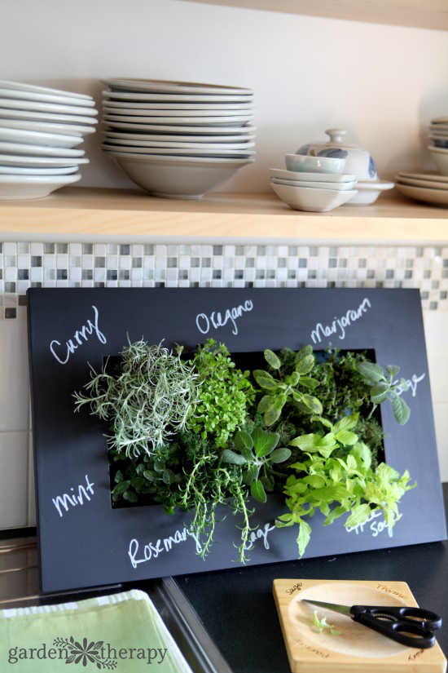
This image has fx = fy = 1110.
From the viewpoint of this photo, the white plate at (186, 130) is 150cm away.
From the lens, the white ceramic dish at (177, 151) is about 151cm away.
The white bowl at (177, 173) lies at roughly 155cm from the camera.
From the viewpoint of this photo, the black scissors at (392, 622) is 148cm away.
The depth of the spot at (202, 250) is 174cm.
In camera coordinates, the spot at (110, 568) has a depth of 156cm.
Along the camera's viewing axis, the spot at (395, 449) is 176cm out.
